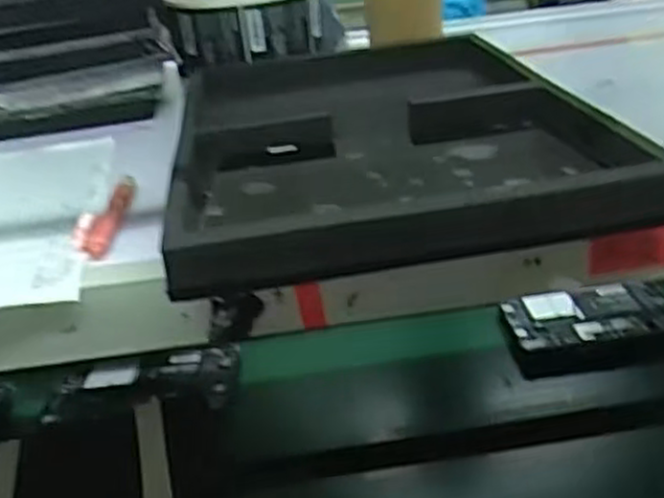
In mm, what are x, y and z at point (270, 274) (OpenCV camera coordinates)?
(-34, 14, 421)

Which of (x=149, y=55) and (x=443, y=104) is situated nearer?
(x=443, y=104)

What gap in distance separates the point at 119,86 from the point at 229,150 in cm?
26.7

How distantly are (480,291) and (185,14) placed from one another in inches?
22.00

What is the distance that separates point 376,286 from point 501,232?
83mm

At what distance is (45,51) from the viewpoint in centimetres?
74.1

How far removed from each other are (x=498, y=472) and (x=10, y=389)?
749mm

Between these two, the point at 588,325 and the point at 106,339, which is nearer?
the point at 106,339

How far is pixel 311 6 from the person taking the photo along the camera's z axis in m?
0.89

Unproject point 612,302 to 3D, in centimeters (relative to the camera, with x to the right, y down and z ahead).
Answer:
(45.9, 8.7, 120.9)

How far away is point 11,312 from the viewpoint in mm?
438

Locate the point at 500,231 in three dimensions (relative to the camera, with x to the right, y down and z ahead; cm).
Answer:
(9.6, -1.0, 42.6)

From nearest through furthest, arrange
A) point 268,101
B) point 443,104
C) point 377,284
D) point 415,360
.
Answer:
point 377,284 → point 443,104 → point 268,101 → point 415,360

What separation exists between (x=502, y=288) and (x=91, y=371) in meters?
0.85

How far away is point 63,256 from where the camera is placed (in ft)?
1.58

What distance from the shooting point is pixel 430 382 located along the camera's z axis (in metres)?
1.24

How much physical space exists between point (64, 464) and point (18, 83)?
21.95 inches

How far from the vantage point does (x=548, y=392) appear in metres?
1.03

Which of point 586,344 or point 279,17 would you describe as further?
point 586,344

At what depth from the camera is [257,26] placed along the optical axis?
85.7 centimetres

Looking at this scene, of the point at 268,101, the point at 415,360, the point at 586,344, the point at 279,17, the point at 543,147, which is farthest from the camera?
the point at 415,360

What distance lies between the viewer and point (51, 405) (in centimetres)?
112.0

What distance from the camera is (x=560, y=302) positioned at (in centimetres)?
121.0
